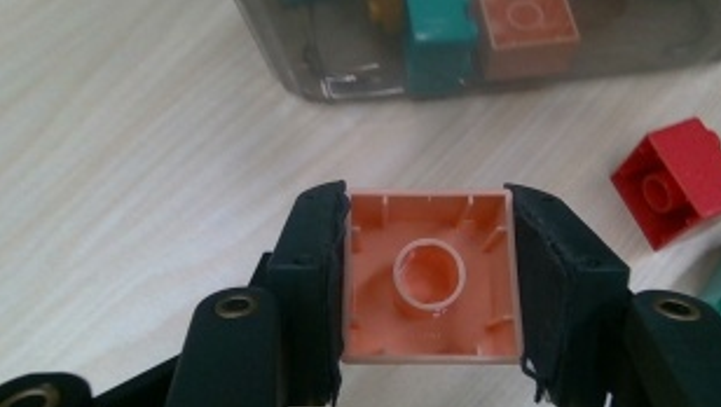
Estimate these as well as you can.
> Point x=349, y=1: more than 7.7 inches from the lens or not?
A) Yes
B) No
B)
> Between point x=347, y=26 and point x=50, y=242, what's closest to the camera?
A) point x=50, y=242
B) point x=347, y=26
B)
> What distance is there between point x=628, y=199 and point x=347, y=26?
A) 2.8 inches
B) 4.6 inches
B)
